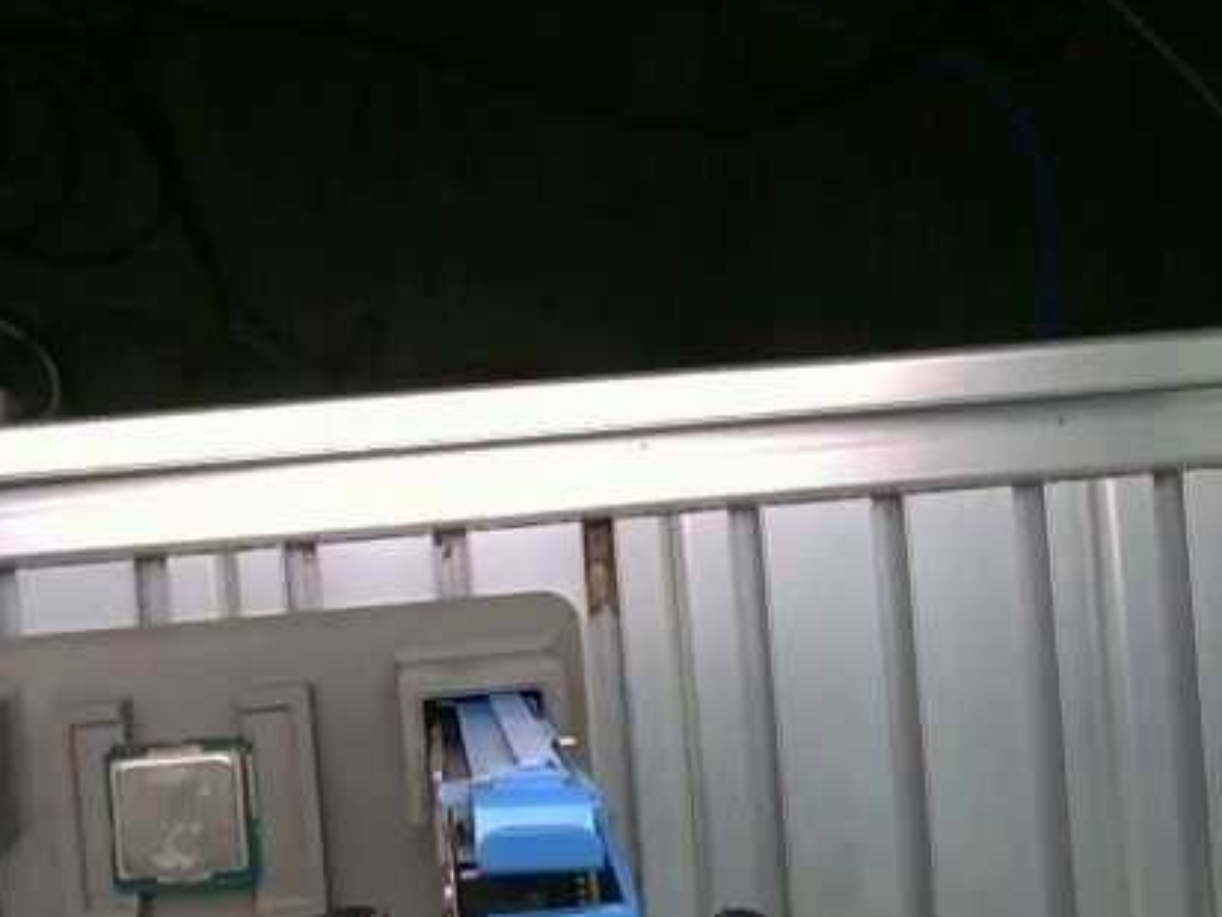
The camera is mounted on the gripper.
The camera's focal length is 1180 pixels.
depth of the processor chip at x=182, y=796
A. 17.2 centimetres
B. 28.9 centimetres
B.
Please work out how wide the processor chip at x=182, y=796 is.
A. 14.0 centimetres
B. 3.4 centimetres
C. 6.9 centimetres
B.
